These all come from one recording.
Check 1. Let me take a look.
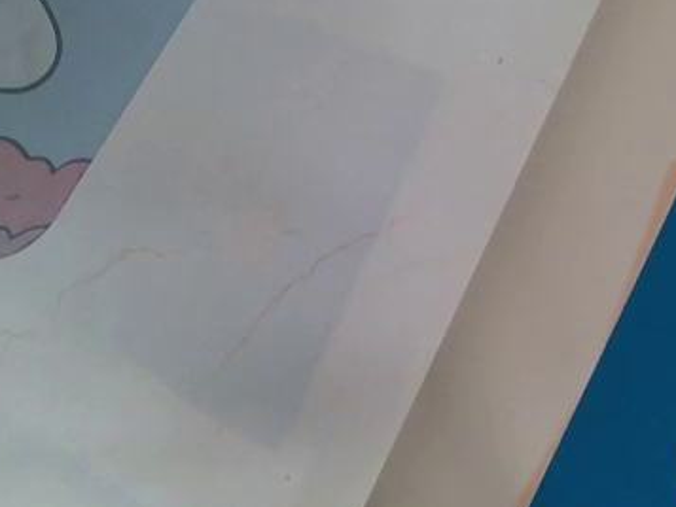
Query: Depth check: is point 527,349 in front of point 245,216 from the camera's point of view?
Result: No.
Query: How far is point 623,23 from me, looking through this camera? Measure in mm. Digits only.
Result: 675
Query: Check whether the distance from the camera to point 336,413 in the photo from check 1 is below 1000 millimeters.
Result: Yes.
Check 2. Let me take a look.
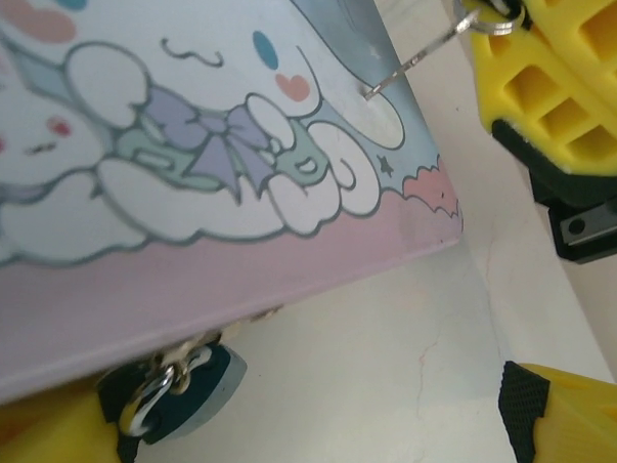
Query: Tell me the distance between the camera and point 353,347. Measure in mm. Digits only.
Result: 174
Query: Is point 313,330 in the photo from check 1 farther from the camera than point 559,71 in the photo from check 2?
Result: Yes.
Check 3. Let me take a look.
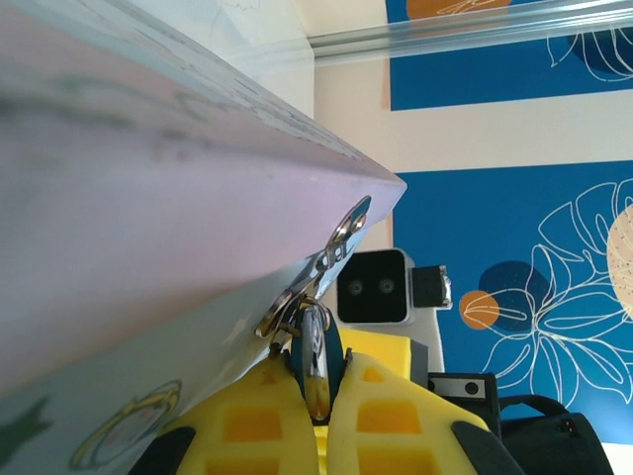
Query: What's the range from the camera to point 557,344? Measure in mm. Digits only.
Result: 588
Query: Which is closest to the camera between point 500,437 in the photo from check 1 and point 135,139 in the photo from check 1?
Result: point 135,139 in the photo from check 1
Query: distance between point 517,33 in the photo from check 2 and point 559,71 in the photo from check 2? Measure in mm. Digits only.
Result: 13
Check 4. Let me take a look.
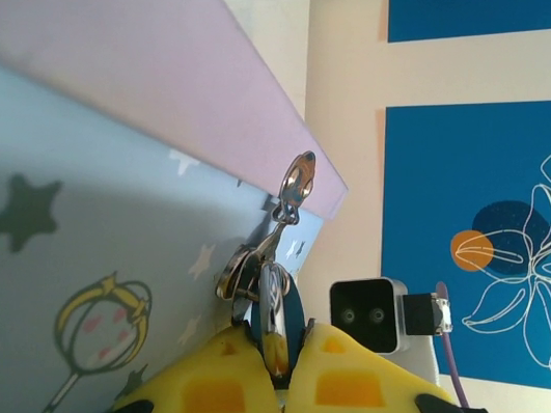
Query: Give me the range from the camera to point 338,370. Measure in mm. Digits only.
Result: 73
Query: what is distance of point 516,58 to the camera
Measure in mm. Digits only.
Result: 620
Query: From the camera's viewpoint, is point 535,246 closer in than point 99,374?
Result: No.
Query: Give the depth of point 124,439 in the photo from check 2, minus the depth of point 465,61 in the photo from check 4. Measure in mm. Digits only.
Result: -557
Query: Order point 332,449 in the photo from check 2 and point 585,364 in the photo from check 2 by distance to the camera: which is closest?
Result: point 332,449 in the photo from check 2
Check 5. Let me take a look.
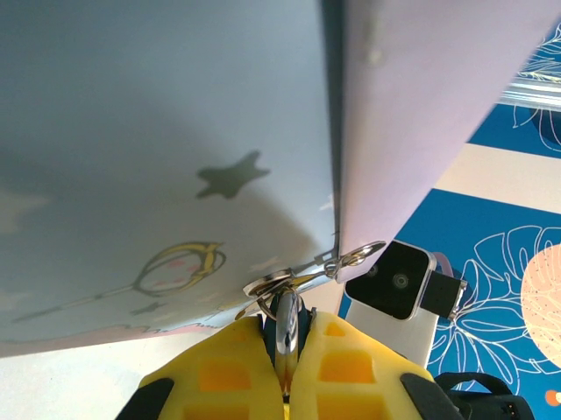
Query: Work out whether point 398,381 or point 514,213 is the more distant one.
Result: point 514,213
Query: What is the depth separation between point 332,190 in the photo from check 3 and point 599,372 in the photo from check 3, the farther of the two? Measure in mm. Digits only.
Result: 485
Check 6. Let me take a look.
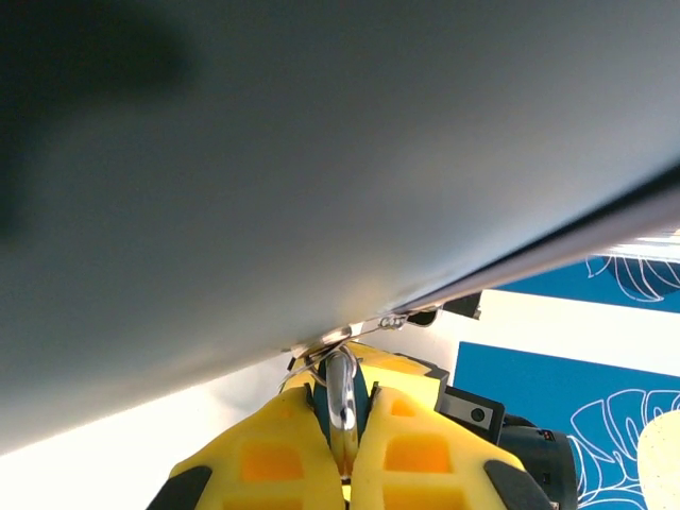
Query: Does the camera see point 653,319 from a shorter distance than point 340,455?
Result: No.
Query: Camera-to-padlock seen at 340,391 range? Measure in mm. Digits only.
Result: 79
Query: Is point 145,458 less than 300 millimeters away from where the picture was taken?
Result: Yes.
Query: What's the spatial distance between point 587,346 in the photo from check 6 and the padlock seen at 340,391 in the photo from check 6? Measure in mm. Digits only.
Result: 792
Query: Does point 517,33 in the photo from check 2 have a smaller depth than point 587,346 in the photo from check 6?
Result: Yes.
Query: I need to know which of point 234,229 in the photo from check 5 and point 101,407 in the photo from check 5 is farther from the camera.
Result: point 101,407 in the photo from check 5
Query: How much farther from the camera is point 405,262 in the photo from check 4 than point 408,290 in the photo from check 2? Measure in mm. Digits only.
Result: 422
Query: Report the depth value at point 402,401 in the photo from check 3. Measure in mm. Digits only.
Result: 71
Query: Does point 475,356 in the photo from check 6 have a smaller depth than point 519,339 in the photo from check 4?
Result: No.
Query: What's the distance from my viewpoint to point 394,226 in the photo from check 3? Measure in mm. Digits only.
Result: 661
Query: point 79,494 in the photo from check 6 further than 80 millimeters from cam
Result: Yes.
